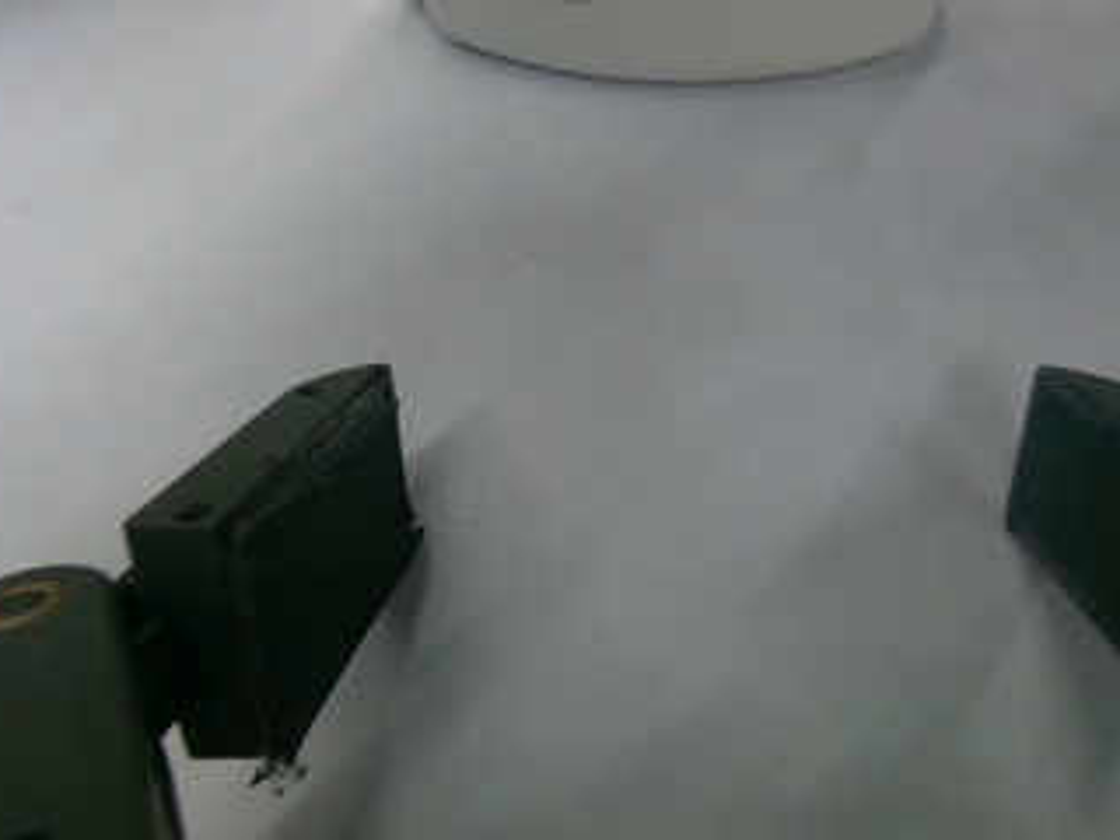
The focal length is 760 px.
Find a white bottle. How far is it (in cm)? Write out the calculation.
Location: (680, 36)
Edges: (460, 42), (911, 42)
Size in the image = 911 - 460 = 451 px
Real size ≈ 8.4 cm
Distance = focal length · real size / size in the image = 760 · 8.4 / 451 = 14.2 cm
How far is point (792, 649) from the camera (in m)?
0.095
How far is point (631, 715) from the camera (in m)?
0.092
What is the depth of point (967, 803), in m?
0.088
